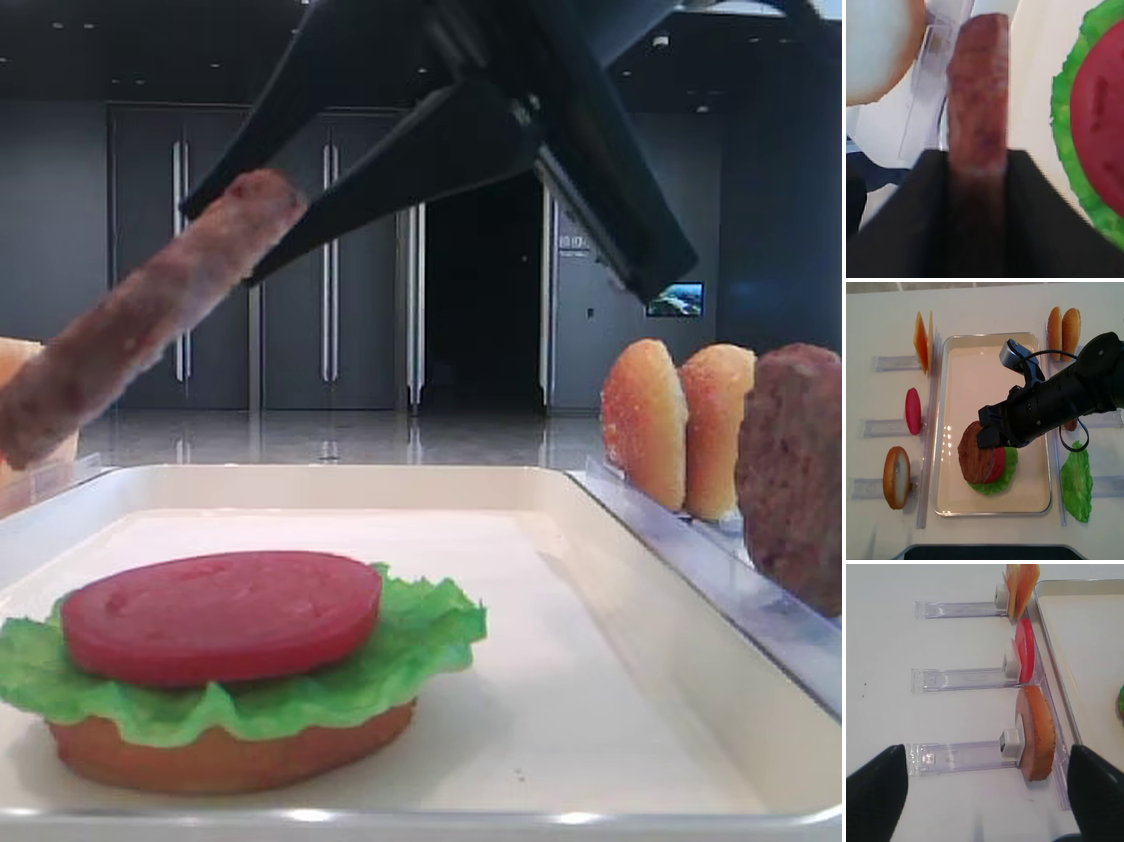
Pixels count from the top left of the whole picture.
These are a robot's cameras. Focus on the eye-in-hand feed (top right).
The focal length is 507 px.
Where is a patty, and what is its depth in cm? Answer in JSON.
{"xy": [978, 79], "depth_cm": 10.8}
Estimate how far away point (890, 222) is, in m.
0.085
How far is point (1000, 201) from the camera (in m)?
0.104
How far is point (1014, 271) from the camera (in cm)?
9.8
